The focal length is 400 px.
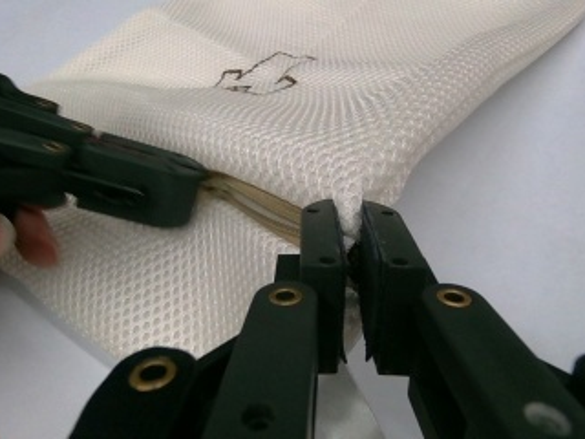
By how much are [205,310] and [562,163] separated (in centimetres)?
17.6

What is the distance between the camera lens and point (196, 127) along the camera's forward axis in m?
0.16

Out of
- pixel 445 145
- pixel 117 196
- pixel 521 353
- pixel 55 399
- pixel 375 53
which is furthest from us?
pixel 375 53

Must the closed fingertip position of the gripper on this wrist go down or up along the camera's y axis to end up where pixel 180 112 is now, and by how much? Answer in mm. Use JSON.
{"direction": "up", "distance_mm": 53}

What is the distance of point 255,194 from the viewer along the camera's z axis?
0.14 meters

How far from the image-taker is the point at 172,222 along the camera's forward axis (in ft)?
0.43

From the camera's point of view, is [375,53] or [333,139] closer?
[333,139]

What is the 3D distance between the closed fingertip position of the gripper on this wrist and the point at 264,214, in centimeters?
3.8

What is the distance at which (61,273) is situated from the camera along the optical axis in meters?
0.17

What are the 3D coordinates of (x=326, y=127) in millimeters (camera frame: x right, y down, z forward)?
(13, -34, 146)

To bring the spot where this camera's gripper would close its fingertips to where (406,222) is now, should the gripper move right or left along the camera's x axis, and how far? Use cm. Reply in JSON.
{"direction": "right", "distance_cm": 3.7}

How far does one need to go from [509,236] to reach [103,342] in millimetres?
163

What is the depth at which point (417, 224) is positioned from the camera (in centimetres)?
17.4

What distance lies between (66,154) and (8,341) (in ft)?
0.35

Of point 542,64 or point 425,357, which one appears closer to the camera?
point 425,357

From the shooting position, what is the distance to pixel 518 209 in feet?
0.56

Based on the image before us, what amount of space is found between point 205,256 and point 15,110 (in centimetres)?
7.5

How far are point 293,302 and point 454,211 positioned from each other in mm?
130

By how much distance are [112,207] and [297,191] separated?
0.06 metres

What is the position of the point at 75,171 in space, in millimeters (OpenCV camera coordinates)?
(-62, -14, 116)

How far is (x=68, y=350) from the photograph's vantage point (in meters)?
0.16

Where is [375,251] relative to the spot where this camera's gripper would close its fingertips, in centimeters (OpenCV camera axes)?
(0.3, 0.0, -3.1)

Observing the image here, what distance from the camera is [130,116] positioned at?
0.19 metres

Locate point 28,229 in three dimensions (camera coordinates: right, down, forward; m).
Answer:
(-0.097, 0.004, 0.151)

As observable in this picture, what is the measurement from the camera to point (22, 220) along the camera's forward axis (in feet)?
0.49

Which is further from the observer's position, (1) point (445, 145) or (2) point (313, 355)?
(1) point (445, 145)

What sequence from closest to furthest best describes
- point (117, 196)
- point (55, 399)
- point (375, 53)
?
point (117, 196)
point (55, 399)
point (375, 53)
